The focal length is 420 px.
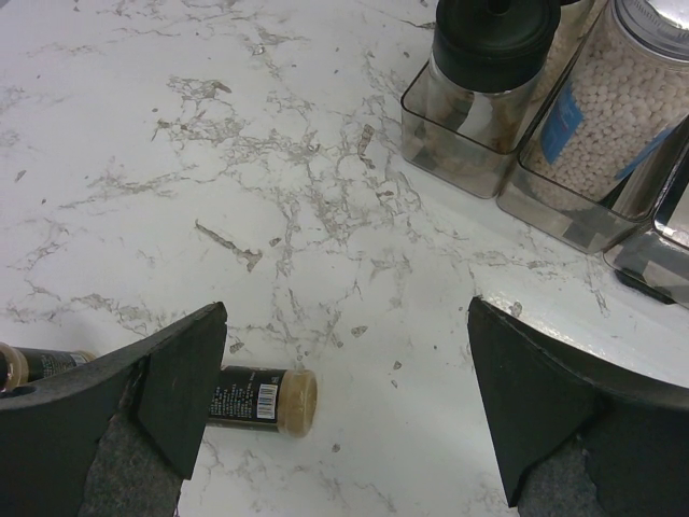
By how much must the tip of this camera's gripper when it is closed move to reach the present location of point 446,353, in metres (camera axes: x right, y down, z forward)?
(0.063, 0.042, 0.124)

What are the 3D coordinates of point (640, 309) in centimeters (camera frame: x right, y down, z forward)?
(18.5, 3.2, 26.8)

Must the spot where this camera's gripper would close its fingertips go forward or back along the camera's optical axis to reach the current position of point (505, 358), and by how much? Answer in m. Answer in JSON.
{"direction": "back", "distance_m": 0.036}

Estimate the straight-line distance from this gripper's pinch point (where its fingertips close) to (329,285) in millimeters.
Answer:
147

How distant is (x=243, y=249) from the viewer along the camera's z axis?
312 millimetres

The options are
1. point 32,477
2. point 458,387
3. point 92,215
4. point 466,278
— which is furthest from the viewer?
point 92,215

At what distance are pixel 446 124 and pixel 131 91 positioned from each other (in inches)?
11.16

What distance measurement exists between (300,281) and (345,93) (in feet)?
0.526

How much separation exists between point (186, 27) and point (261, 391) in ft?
1.109

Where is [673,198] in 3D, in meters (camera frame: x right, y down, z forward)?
(0.220, -0.042, 0.285)

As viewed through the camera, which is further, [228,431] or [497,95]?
[228,431]

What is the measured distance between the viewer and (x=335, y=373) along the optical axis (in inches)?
10.92

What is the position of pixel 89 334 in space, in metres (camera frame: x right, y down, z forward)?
(-0.190, 0.054, 0.305)

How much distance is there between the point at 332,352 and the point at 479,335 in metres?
0.159

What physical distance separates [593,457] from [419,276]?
21.9 centimetres

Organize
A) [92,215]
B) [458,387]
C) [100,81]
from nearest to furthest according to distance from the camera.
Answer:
[458,387] → [92,215] → [100,81]

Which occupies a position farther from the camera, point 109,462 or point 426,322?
point 426,322

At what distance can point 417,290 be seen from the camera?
0.945 feet

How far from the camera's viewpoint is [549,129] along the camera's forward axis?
0.244 meters

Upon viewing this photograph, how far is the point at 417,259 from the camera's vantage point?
294 millimetres

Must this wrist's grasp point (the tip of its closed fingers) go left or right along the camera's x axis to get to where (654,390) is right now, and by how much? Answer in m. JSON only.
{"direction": "right", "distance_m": 0.054}

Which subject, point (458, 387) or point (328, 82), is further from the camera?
point (328, 82)

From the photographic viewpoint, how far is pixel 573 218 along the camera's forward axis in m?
0.254

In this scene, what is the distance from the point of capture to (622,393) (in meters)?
0.071

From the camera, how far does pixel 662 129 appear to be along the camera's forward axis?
0.203 m

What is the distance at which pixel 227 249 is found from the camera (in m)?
0.313

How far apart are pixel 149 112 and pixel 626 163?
1.174ft
